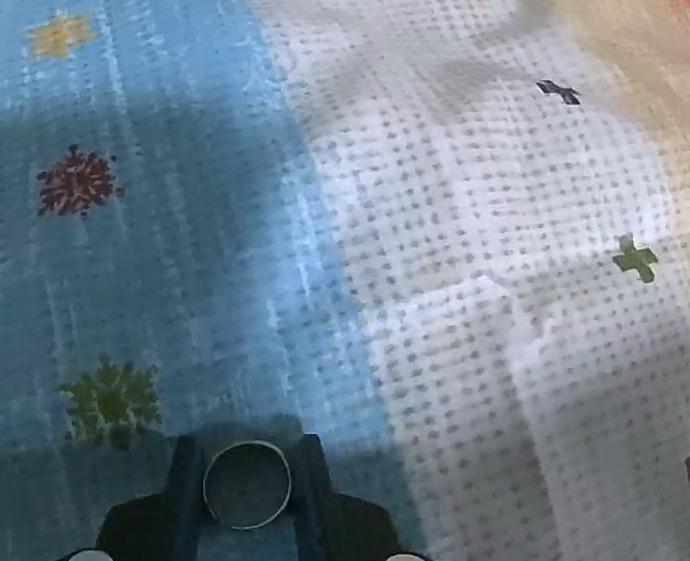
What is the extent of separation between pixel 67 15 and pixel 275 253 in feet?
0.346

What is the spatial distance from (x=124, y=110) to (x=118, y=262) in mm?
46

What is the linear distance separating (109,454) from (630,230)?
0.148 metres

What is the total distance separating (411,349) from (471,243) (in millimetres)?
32

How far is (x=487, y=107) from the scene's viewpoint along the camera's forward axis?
0.535 feet

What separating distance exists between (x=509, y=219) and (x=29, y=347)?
0.120m

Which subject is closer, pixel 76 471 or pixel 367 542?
pixel 367 542

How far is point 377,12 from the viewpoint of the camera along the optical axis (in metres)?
0.175

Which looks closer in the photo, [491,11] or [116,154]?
[116,154]

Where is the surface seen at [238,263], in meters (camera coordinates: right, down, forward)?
(-0.024, -0.004, 0.131)

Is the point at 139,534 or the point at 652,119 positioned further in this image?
the point at 652,119

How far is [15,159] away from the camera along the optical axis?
0.441 ft

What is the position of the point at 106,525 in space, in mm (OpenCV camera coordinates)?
(-38, 40, 84)

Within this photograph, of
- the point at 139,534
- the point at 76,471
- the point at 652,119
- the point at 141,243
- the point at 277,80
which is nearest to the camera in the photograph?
the point at 139,534

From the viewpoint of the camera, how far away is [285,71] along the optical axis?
15.7cm

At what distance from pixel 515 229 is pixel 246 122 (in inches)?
2.91

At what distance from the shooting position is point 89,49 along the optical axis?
0.152 metres

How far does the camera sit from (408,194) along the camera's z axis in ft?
0.478

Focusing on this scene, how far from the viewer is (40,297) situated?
120mm

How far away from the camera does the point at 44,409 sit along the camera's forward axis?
0.111m

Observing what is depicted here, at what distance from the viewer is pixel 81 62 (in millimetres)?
150

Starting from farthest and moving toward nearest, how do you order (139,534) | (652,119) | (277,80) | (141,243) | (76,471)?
(652,119)
(277,80)
(141,243)
(76,471)
(139,534)

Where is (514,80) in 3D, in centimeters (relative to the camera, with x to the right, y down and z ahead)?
(5.4, -6.1, 17.1)
